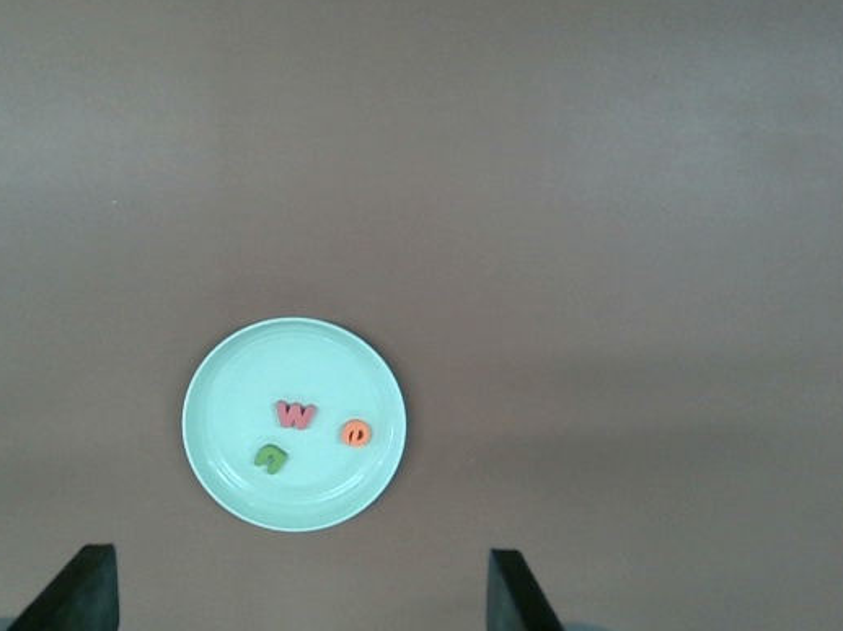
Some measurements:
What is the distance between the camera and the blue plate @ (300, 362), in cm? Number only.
56.9
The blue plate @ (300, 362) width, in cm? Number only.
19.8
